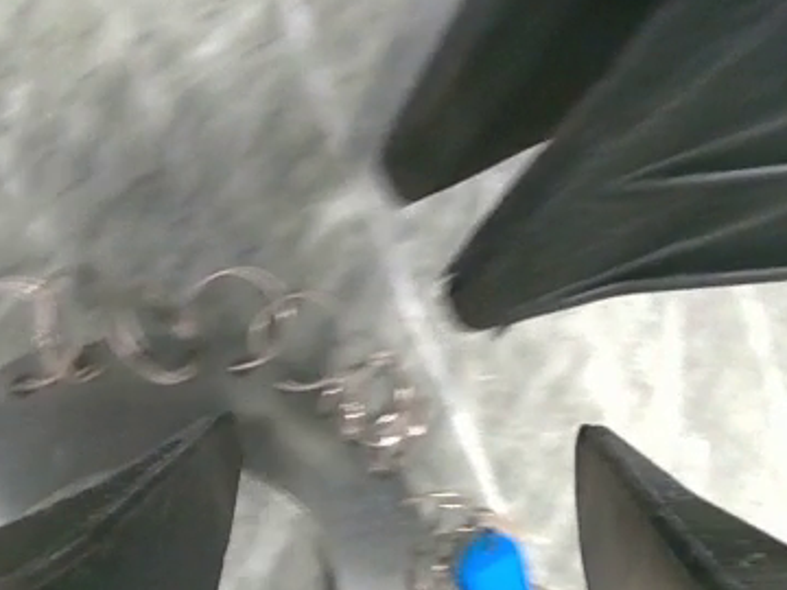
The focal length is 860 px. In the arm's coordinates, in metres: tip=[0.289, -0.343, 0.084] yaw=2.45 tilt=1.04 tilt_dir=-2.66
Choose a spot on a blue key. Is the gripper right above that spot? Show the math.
Blue key: pixel (492, 582)
Spot straight below the gripper: (263, 418)
Error right in the picture ≈ 0.066 m
Error up in the picture ≈ -0.045 m
Picture right, in the arm's axes = (cos(yaw), sin(yaw)) = (cos(2.45), sin(2.45)) = (-0.770, 0.638)
Picture up, in the arm's axes = (-sin(yaw), cos(yaw)) = (-0.638, -0.770)
Move = error right × picture right + error up × picture up = 0.066 × (-0.770, 0.638) + (-0.045) × (-0.638, -0.770) = (-0.022, 0.077) m
Target = tip + move = (0.289, -0.343) + (-0.022, 0.077) = (0.267, -0.266) m
Length of the move = √((-0.022)² + 0.077²) = 0.080 m
Lined up (within 0.02 m)? 0.080 ≥ 0.02, so no
